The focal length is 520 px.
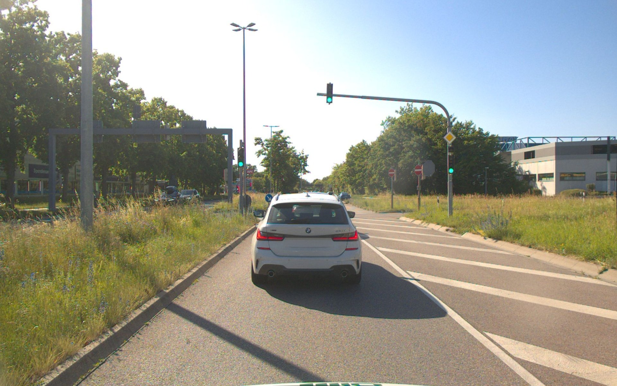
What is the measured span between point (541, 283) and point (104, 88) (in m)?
59.8

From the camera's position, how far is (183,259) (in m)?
9.70

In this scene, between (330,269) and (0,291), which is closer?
(0,291)

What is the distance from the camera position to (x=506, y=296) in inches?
303

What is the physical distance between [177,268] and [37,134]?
37040 mm

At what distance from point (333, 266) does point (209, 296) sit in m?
1.85

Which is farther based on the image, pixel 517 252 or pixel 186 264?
pixel 517 252

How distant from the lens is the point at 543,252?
1266cm

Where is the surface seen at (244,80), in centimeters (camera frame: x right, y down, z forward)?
(-570, -854, 4268)

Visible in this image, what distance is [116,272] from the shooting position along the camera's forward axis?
7.91 meters

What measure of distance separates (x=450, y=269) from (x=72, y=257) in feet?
22.7

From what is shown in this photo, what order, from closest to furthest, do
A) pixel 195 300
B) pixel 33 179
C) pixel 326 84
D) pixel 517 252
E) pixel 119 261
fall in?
pixel 195 300 → pixel 119 261 → pixel 517 252 → pixel 326 84 → pixel 33 179

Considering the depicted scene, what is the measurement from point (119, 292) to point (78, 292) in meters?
0.60

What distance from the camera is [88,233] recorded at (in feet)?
33.8

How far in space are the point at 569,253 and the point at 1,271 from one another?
36.8ft

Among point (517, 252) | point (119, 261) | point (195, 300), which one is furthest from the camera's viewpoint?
point (517, 252)

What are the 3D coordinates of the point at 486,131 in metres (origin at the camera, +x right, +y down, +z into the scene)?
(26.30, -8.47, 78.85)

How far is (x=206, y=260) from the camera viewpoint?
10.6 m

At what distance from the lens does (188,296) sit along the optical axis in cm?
751

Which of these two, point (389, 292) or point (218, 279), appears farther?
point (218, 279)

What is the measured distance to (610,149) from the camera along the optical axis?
77.0 m

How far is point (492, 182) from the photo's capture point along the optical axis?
248ft

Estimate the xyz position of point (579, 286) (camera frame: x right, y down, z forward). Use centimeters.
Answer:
(445, 154, 870)
